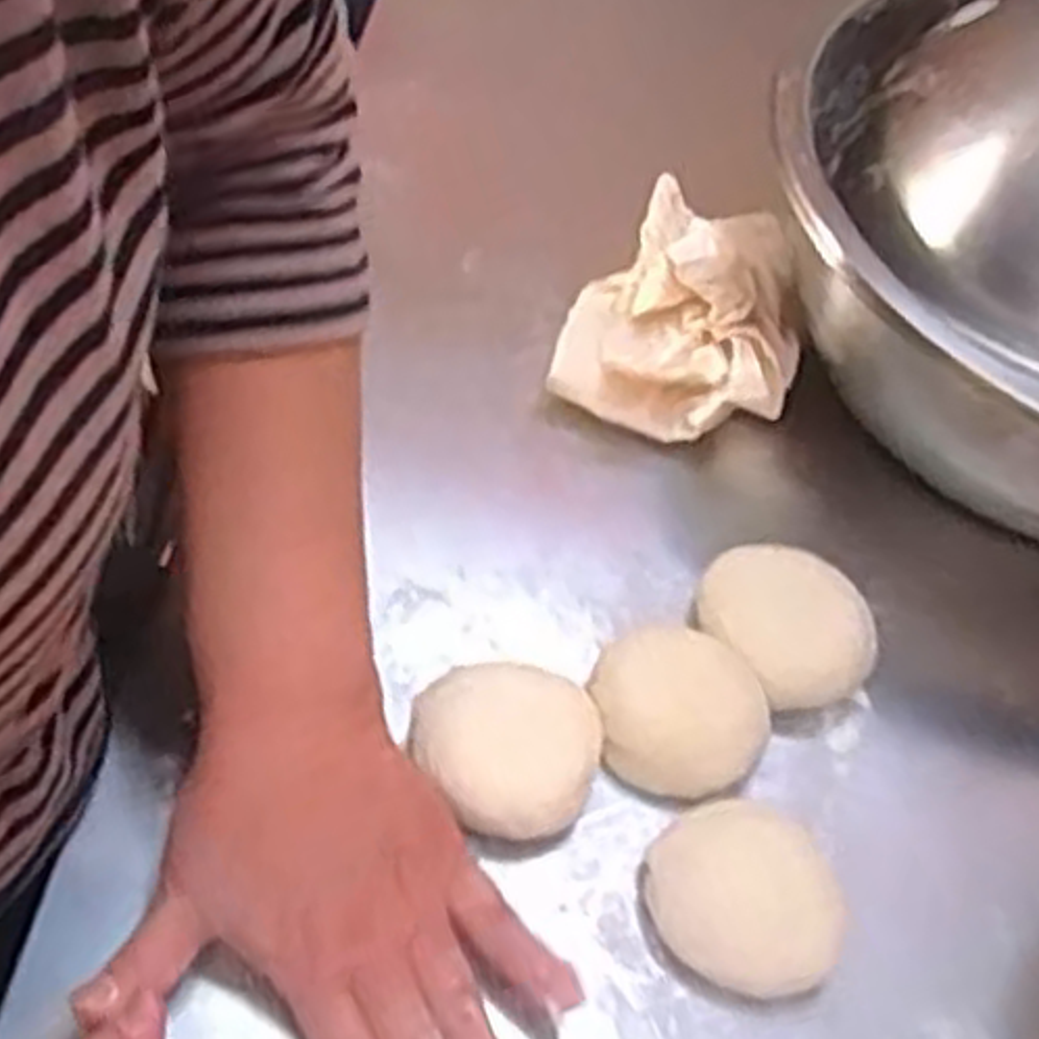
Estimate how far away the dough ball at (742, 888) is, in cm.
46.9
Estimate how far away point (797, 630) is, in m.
0.525
